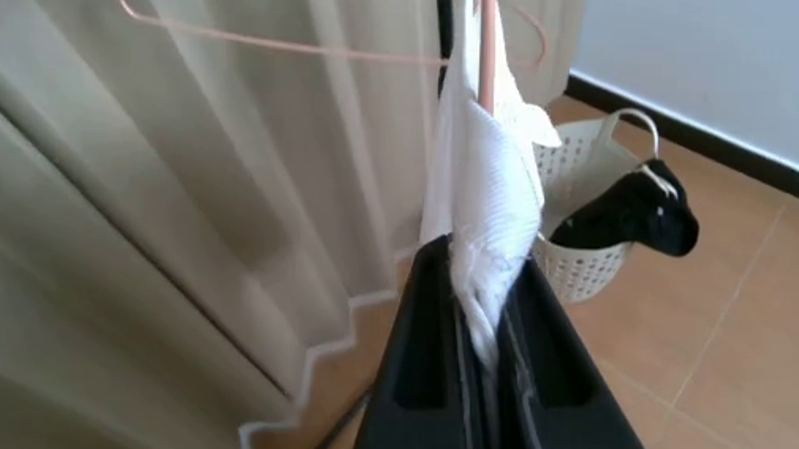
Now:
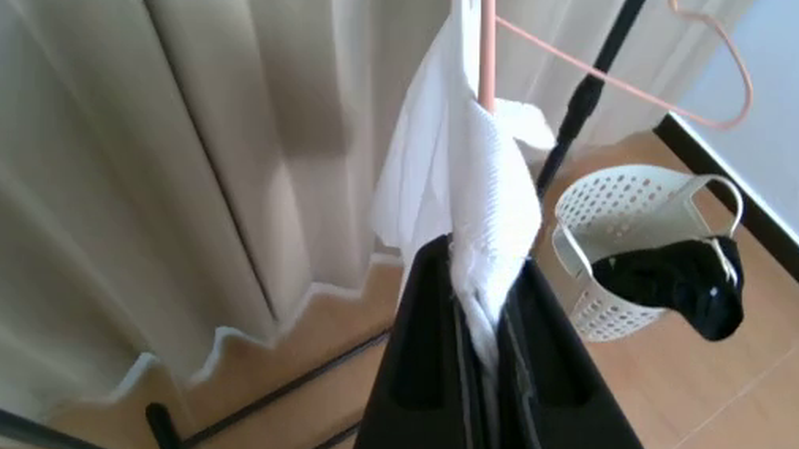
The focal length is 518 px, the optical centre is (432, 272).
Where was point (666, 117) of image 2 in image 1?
[570, 78]
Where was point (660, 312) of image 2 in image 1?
[621, 248]
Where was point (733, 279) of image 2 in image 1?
[673, 193]
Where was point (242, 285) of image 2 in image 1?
[237, 372]
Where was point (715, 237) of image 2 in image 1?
[644, 163]
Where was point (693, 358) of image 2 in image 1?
[676, 278]
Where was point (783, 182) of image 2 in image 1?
[693, 92]
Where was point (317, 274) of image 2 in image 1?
[307, 341]
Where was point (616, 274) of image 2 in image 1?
[574, 231]
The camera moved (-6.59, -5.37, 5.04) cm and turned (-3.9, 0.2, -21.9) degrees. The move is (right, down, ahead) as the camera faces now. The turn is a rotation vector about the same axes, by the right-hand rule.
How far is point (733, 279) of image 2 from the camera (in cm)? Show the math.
In image 1: (673, 193)
Lens distortion: small
With the camera's turn undone = (673, 193) rotated by (3.9, -0.2, 21.9) degrees = (691, 254)
Shift in x = 691 - 733 = -42 px
Pixels from centre = 691 - 432 = 259 px
Depth = (focal length · move right - pixels from centre · move ahead) / shift = (518 · (-6.59) - 259 · 5.04) / (-42) = (-3413.62 - 1305.36) / (-42) = -4718.98 / (-42) = 112.4 cm
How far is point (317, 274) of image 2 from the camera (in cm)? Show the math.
In image 1: (307, 341)
Lens distortion: small
With the camera's turn undone = (307, 341) rotated by (3.9, -0.2, 21.9) degrees = (296, 255)
Shift in x = 296 - 317 = -21 px
Pixels from centre = 296 - 432 = -136 px
Depth = (focal length · move right - pixels from centre · move ahead) / shift = (518 · (-6.59) - (-136) · 5.04) / (-21) = (-3413.62 - (-685.44)) / (-21) = -2728.18 / (-21) = 129.9 cm
